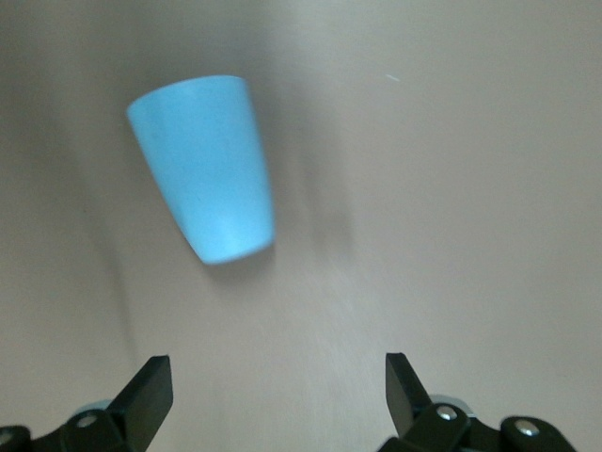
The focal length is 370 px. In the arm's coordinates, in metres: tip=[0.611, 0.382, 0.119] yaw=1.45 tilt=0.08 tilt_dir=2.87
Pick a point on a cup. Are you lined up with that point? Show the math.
Cup: pixel (195, 126)
Where the gripper would land: (286, 300)
Gap right in the image ≈ -0.045 m
Gap up in the image ≈ 0.112 m
Image right, in the arm's axes = (cos(yaw), sin(yaw)) = (cos(1.45), sin(1.45)) = (0.121, 0.993)
Image up, in the arm's axes = (-sin(yaw), cos(yaw)) = (-0.993, 0.121)
Move = gap right · image right + gap up · image up = -0.045 · (0.121, 0.993) + 0.112 · (-0.993, 0.121) = (-0.117, -0.031) m
Goal = tip + move = (0.611, 0.382) + (-0.117, -0.031) = (0.494, 0.351) m
Length of the move = √((-0.117)² + (-0.031)²) = 0.121 m
Lined up (within 0.02 m)? 0.121 ≥ 0.02, so no
